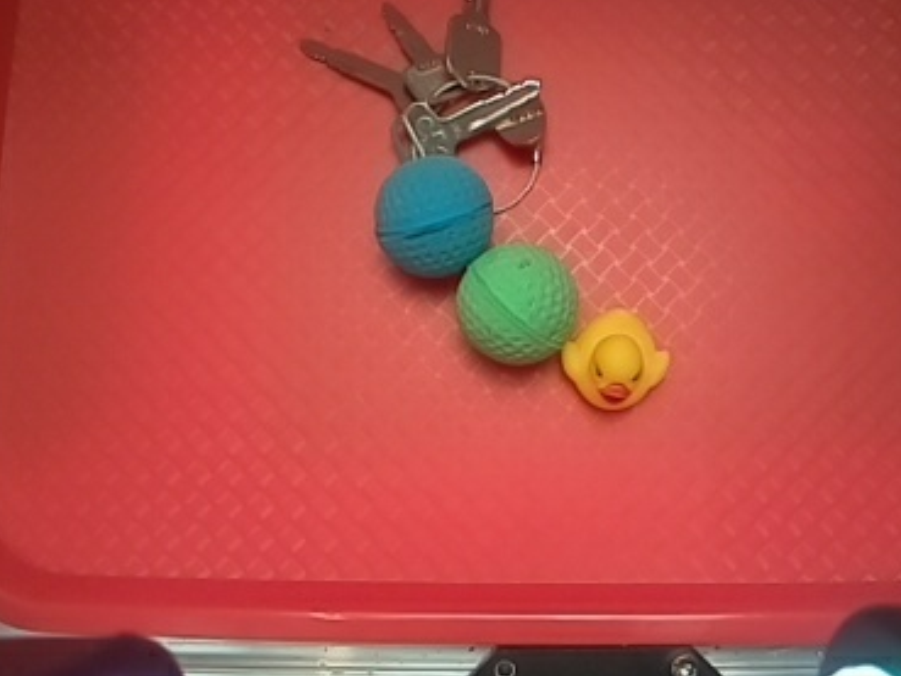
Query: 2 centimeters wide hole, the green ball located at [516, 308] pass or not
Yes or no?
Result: no
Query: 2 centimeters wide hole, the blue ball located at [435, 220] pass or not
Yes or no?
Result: no
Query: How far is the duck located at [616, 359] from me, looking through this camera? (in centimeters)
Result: 26.0 centimeters
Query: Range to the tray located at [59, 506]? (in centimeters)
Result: 28.6 centimeters
